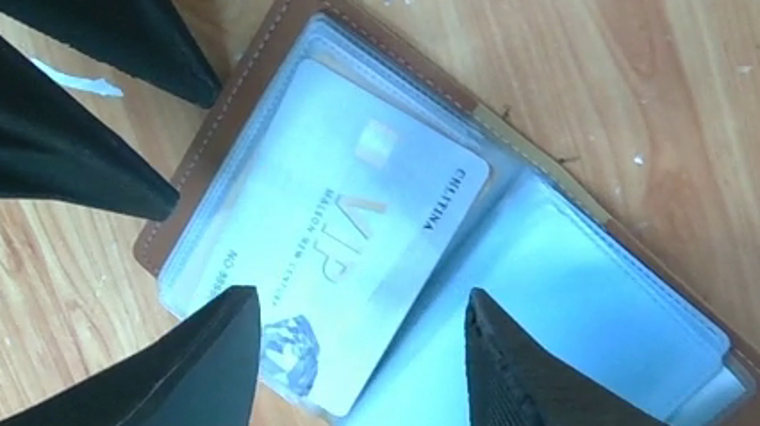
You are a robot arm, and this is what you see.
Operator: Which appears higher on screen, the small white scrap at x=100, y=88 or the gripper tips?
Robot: the small white scrap at x=100, y=88
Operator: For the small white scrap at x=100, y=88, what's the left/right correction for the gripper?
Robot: left: 7.9 centimetres
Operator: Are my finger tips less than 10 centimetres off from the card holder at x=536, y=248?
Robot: yes
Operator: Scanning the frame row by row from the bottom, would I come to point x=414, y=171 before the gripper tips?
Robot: no
